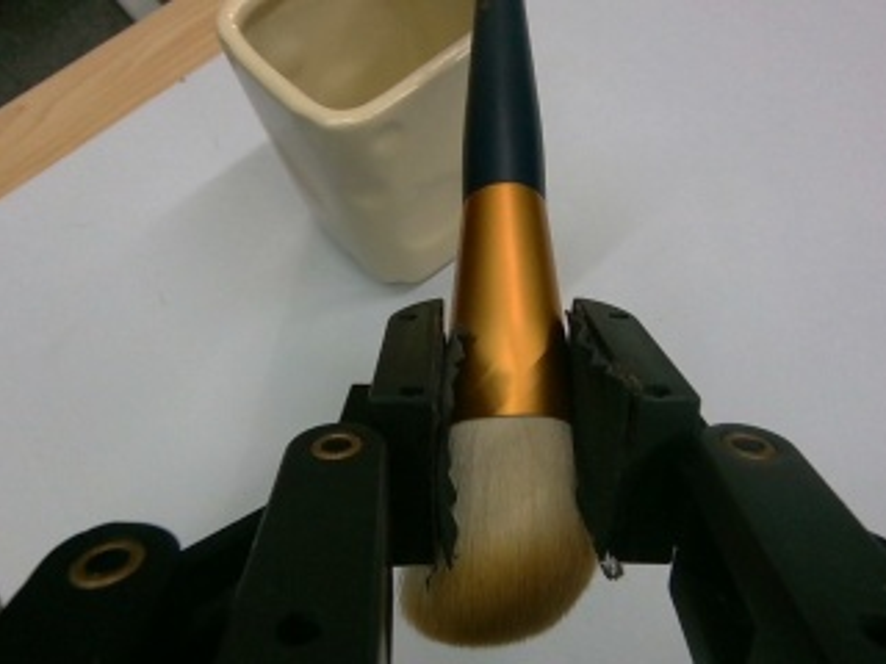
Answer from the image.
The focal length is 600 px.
If a plate must go to the right of both the gold ferrule and the cream square cup in the image, which one must it go beside, the cream square cup or the gold ferrule?
[A] the cream square cup
[B] the gold ferrule
Answer:
[B]
Suppose the image is a map with north at the bottom. Is the gold ferrule north of the cream square cup?
[A] yes
[B] no
Answer:
[A]
If the gold ferrule is to end up where the cream square cup is now, must it go left or right in the camera view?
[A] right
[B] left
Answer:
[B]
Which of the gold ferrule or the cream square cup would a wiper moving upward from the image's bottom border reach sooner?
[A] the gold ferrule
[B] the cream square cup
Answer:
[A]
